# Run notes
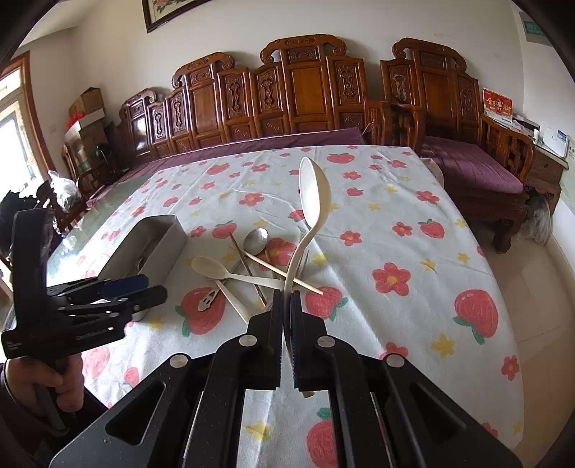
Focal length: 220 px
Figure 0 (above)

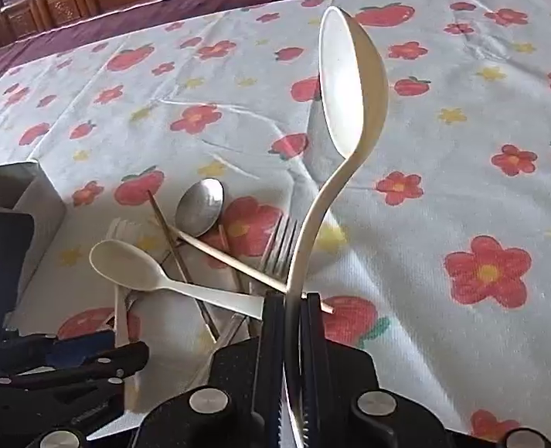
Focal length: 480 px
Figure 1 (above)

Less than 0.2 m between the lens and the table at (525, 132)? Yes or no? no
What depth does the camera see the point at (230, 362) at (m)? 0.096 m
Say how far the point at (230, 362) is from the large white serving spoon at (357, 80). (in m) 0.098 m
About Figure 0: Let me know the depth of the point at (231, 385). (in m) 0.055 m
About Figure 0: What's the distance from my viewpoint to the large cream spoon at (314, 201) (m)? 0.156 m
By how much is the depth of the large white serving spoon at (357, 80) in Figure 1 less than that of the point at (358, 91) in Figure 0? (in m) 0.865 m
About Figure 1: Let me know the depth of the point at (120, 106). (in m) 0.562 m
